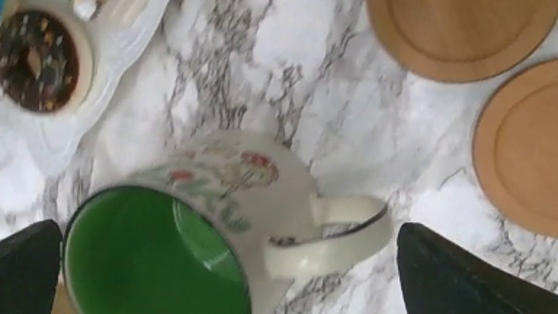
Q: Hey, is the chocolate donut at (37, 55) within 20 inches of your fingertips right now?
A: yes
